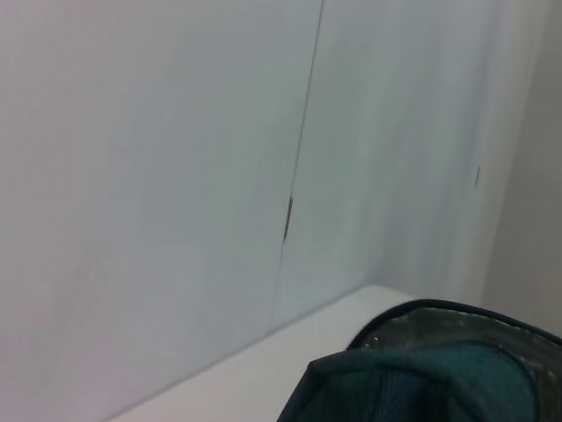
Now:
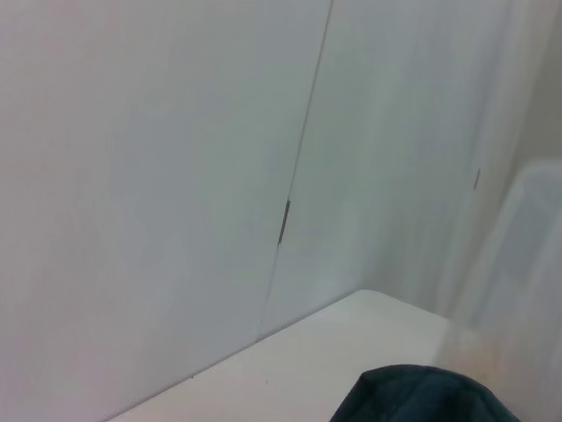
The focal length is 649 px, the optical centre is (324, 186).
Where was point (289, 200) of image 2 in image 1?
[291, 197]
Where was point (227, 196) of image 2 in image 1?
[231, 194]
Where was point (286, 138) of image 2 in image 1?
[285, 139]
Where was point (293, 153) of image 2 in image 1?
[292, 153]
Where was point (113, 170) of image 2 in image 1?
[124, 171]
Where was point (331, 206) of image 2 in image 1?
[332, 204]
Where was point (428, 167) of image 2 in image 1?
[427, 165]
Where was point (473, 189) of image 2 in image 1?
[474, 186]
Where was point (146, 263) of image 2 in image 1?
[158, 258]
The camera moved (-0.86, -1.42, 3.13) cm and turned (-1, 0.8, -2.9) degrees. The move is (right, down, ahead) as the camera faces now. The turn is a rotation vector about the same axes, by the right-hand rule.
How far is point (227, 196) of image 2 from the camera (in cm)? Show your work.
In image 1: (231, 194)
Lens distortion: small
Without the rotation = (231, 194) rotated by (1, -0.8, 2.9) degrees = (222, 178)
Parallax in y = 178 − 196 = -18 px
Pixels from centre = 178 − 186 = -8 px
Depth = (focal length × move down − pixels from centre × move ahead) ÷ parallax = (649 × (-1.42) − (-8) × 3.13) ÷ (-18) = (-921.58 − (-25.04)) ÷ (-18) = -896.54 ÷ (-18) = 49.8 cm
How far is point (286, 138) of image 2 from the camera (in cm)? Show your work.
In image 1: (285, 139)
Lens distortion: small
Without the rotation = (285, 139) rotated by (1, -0.8, 2.9) degrees = (279, 125)
Parallax in y = 125 − 138 = -13 px
Pixels from centre = 125 − 186 = -61 px
Depth = (focal length × move down − pixels from centre × move ahead) ÷ parallax = (649 × (-1.42) − (-61) × 3.13) ÷ (-13) = (-921.58 − (-190.93)) ÷ (-13) = -730.65 ÷ (-13) = 56.2 cm
